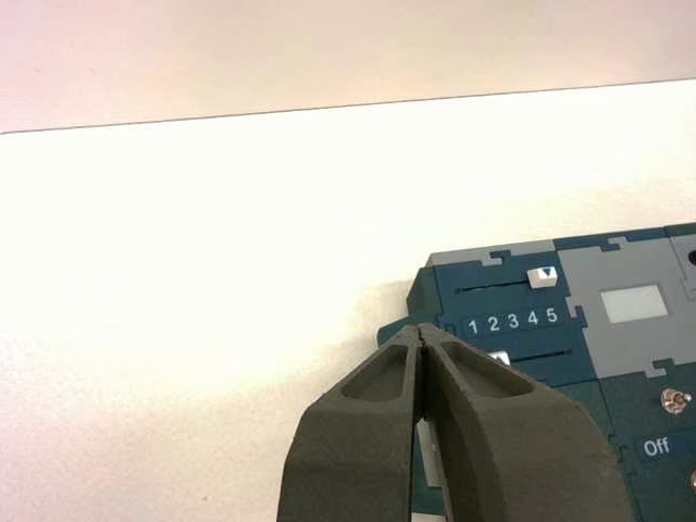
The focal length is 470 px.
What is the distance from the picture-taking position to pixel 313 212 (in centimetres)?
43.9

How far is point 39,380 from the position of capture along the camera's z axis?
1.231 ft

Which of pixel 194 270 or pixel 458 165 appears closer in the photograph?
pixel 194 270

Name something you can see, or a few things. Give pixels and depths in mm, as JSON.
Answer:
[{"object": "white slider handle", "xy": [542, 277], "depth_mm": 329}]

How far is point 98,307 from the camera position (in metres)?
0.398

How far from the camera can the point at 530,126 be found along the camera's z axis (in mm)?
486

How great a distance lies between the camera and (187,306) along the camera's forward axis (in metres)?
0.401

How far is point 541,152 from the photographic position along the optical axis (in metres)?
0.473

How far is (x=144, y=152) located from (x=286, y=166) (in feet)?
0.435

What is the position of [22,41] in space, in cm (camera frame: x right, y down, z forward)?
(-25.8, -17.5, 39.7)

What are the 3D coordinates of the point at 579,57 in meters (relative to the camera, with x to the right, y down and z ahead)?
(0.242, -0.215, 0.475)

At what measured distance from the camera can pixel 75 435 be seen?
0.361 m

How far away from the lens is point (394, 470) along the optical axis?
69mm

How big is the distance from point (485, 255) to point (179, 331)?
0.821ft

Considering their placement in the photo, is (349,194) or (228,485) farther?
(349,194)

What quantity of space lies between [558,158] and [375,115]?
0.194m

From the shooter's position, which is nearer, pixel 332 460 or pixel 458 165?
pixel 332 460

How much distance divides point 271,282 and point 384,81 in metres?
0.228
